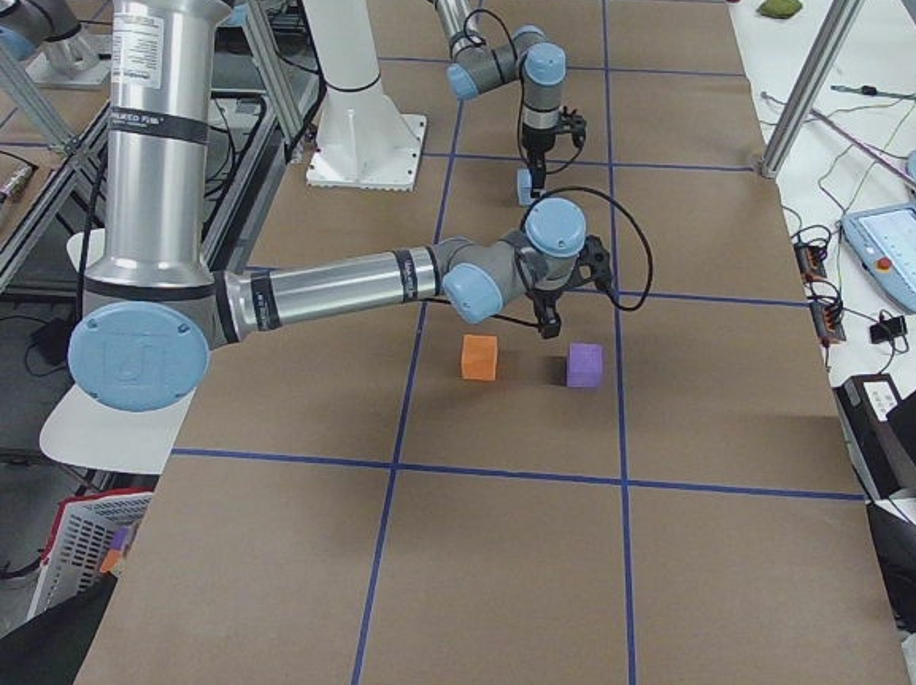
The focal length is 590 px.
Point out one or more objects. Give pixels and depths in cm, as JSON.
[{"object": "white perforated basket", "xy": [84, 527], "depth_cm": 163.4}, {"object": "green bean bag", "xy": [777, 5], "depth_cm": 204.3}]
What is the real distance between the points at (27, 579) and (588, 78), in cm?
203.2
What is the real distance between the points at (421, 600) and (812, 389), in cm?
79.3
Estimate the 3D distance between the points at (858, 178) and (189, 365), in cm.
165.0
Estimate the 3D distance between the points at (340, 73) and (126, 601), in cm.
102.5
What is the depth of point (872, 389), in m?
1.148
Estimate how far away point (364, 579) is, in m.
0.916
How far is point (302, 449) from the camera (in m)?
1.035
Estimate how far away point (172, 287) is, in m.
0.569
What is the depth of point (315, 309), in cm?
77.3
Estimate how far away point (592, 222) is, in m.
1.348
